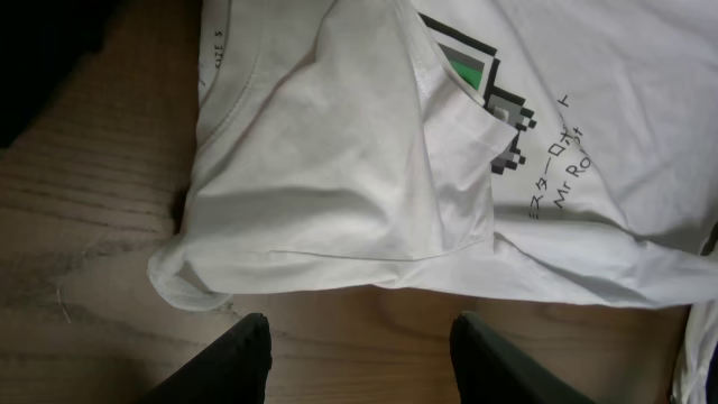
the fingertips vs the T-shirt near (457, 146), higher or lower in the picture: lower
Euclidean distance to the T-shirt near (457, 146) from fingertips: 18.8 cm
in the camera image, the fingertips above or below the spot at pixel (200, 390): above
